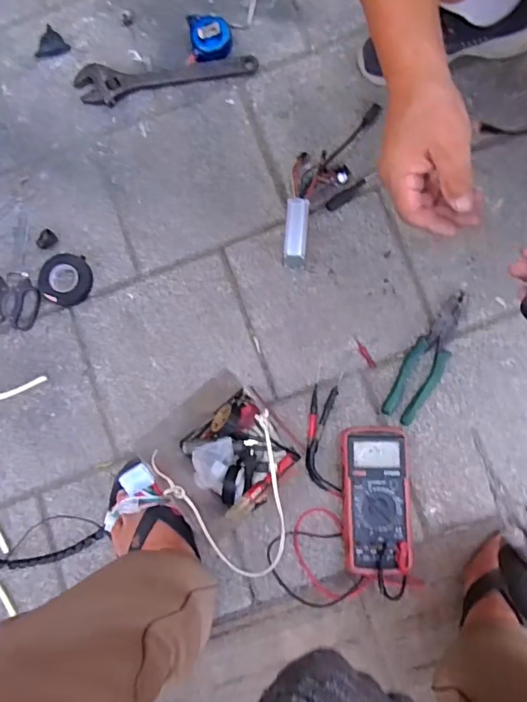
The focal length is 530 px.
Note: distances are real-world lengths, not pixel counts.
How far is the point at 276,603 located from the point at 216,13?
88.5cm

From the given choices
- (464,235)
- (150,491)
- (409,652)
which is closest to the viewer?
(150,491)

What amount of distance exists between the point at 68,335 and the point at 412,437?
0.525 metres

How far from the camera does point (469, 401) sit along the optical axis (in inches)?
29.00

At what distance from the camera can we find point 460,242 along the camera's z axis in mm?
769

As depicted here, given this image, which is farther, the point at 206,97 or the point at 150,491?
the point at 206,97

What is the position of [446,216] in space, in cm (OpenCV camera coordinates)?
(15.5, -11.4, 44.5)

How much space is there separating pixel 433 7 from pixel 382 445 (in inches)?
19.51

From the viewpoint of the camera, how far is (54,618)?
14.77 inches

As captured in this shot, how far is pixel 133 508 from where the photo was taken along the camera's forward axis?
0.570m

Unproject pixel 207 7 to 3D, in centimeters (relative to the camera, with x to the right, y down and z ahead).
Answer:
(-9.1, -55.6, 85.1)

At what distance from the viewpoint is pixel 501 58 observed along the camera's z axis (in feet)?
2.592

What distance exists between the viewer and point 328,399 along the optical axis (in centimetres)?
74.8

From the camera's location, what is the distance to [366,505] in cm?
68.9

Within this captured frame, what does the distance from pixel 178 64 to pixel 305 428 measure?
1.994ft

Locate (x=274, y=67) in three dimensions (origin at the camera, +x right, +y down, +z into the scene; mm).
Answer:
(17, -446, 825)

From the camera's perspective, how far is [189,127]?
0.831 metres

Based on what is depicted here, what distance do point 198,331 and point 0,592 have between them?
18.19 inches

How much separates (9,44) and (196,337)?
58.7 centimetres

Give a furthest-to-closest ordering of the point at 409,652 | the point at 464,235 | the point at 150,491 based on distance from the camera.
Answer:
the point at 464,235 → the point at 409,652 → the point at 150,491

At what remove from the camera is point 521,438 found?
72.4 centimetres

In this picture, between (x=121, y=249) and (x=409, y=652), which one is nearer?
(x=409, y=652)

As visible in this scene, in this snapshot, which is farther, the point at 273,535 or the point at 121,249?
the point at 121,249
